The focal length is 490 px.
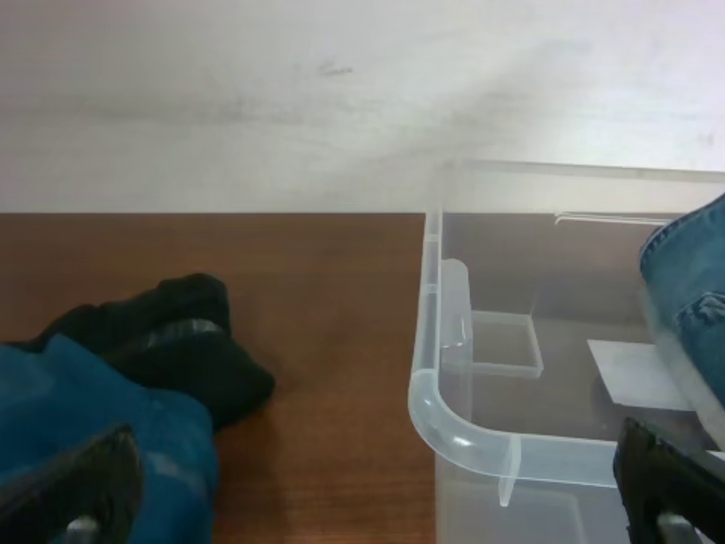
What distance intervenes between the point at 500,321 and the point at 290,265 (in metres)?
0.220

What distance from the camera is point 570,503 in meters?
0.267

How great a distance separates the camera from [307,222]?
601 mm

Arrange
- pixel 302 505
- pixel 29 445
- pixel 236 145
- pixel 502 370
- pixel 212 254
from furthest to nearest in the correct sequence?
1. pixel 236 145
2. pixel 212 254
3. pixel 502 370
4. pixel 302 505
5. pixel 29 445

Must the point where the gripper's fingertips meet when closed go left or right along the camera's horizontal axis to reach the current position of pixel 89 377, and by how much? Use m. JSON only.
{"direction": "left", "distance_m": 0.148}

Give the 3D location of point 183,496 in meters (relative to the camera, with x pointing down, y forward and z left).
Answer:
(0.103, 0.227, 0.082)

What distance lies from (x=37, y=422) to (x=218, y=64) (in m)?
0.432

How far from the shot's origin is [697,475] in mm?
69

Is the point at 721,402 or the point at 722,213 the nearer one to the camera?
the point at 721,402

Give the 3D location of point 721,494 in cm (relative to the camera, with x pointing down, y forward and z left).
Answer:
(3.0, 6.4, -4.9)

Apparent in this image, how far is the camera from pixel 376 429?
31.9cm

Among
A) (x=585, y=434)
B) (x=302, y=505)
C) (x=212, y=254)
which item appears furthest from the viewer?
(x=212, y=254)

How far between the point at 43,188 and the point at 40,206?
0.027m

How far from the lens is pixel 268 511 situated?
10.64 inches

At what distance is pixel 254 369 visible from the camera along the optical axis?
1.104 feet

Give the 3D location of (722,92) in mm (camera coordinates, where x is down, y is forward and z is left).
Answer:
(-209, 550, -421)

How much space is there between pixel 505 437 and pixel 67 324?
1.113 ft

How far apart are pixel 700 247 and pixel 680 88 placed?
1.052 ft

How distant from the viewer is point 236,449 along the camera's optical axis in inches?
12.13

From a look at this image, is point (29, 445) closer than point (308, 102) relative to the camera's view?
Yes

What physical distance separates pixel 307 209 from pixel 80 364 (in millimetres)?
390

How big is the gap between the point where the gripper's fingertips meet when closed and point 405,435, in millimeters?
232

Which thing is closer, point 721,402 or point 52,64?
point 721,402

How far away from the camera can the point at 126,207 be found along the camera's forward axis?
633 mm

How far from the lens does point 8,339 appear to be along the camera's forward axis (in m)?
0.409

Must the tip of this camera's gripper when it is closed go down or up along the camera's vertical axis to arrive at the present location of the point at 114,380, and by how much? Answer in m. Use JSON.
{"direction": "down", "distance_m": 0.023}

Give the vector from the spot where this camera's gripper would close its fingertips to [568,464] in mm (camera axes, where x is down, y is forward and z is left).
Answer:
(21, 42, -56)
